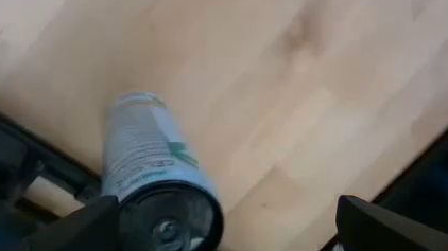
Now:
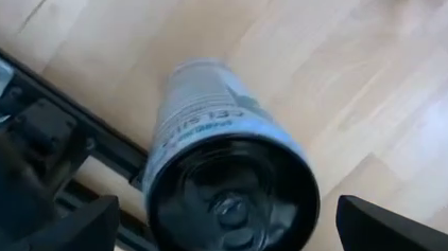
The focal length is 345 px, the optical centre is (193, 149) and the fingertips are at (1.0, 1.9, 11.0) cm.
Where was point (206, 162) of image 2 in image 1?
[149, 198]
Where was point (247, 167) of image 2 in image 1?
[177, 202]
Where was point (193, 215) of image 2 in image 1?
[139, 233]
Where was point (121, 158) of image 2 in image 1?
[67, 176]
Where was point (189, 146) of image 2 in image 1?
[138, 189]
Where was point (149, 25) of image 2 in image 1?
[92, 61]
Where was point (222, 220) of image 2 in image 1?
[159, 236]
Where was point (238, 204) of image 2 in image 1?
[170, 226]
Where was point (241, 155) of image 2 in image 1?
[173, 194]
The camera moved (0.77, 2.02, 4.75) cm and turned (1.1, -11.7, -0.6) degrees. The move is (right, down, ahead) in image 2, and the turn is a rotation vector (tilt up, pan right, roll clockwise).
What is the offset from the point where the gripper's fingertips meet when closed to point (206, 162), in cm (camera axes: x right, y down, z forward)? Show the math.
In image 1: (149, 198)
Lens distortion: small
Corrected for the turn = (149, 198) rotated by (-1.1, 11.7, 0.6) degrees = (219, 204)
Parallax in y = 204 - 162 = 42 px
Pixels from centre = 204 - 149 = 55 px
Depth = (focal length * move down - pixels from centre * move ahead) / parallax = (345 * 2.02 - 55 * 4.75) / 42 = (696.9 - 261.25) / 42 = 435.65 / 42 = 10.4 cm
Right of the camera = (x - centre x) * depth / focal length = (206 - 193) * 10.4 / 345 = 0.4 cm
Down from the camera = (y - centre y) * depth / focal length = (162 - 149) * 10.4 / 345 = 0.4 cm
From the fingertips = (right, down, depth) - fingertips = (0.4, 0.4, 10.4) - (1.0, 1.9, 11.0) = (-0.6, -1.5, -0.6) cm
Between the fingers? maybe
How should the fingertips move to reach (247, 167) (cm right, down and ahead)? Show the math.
In image 1: (177, 202)
Lens distortion: small
Corrected for the turn = (177, 202) rotated by (-1.1, 11.7, 0.6) degrees = (247, 210)
Parallax in y = 210 - 167 = 43 px
Pixels from centre = 210 - 149 = 61 px
Depth = (focal length * move down - pixels from centre * move ahead) / parallax = (345 * 2.02 - 61 * 4.75) / 43 = (696.9 - 289.75) / 43 = 407.15 / 43 = 9.5 cm
Right of the camera = (x - centre x) * depth / focal length = (247 - 193) * 9.5 / 345 = 1.5 cm
Down from the camera = (y - centre y) * depth / focal length = (167 - 149) * 9.5 / 345 = 0.5 cm
From the fingertips = (right, down, depth) - fingertips = (1.5, 0.5, 9.5) - (1.0, 1.9, 11.0) = (0.5, -1.4, -1.5) cm
Between the fingers? no
